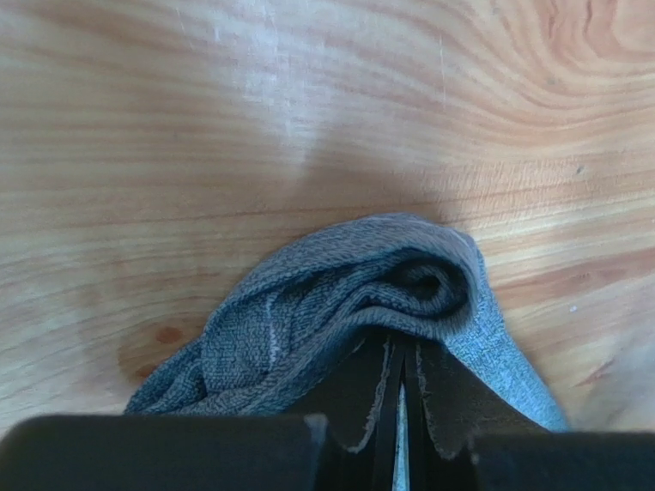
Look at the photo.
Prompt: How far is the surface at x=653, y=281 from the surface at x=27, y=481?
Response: approx. 24.0 centimeters

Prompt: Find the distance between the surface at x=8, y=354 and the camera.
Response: approx. 12.2 centimeters

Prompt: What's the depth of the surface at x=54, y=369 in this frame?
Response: approx. 12.8 centimeters

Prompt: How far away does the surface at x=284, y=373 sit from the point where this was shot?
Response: approx. 12.9 centimeters

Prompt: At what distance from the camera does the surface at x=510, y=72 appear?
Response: approx. 13.1 centimeters

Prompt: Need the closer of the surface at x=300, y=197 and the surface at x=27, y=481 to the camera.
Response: the surface at x=27, y=481

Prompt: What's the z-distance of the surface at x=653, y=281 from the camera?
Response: approx. 21.7 centimeters

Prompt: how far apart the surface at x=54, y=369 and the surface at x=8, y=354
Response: approx. 1.0 centimeters

